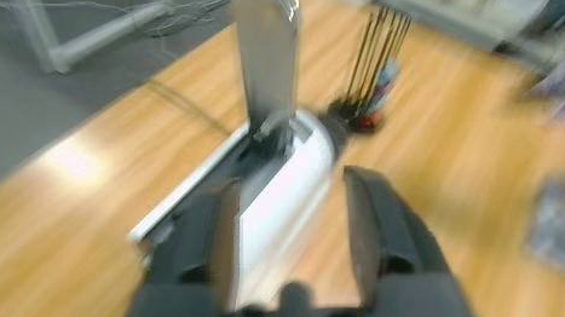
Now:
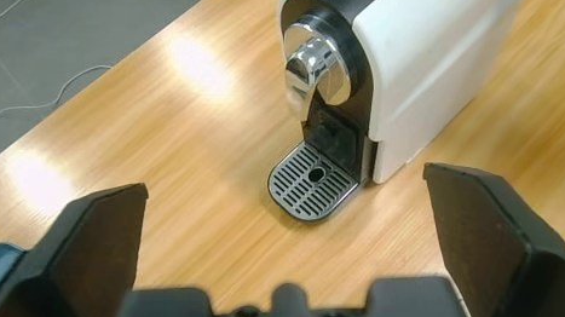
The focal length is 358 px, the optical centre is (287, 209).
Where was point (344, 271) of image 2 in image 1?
out of view
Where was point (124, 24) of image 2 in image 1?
out of view
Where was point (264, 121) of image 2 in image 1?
[121, 279]
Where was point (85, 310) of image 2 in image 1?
on the gripper
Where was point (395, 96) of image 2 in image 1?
[238, 298]
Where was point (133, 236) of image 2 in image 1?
on the gripper
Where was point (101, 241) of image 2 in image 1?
on the gripper
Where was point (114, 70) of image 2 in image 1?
out of view
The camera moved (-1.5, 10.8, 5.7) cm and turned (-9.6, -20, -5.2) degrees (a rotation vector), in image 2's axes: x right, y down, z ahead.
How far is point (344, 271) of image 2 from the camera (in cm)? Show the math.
Match in image 1: out of view, so can't triangulate
Depth ≈ 37.1 cm
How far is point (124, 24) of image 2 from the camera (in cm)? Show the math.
Match in image 1: out of view, so can't triangulate
Depth ≈ 177.6 cm
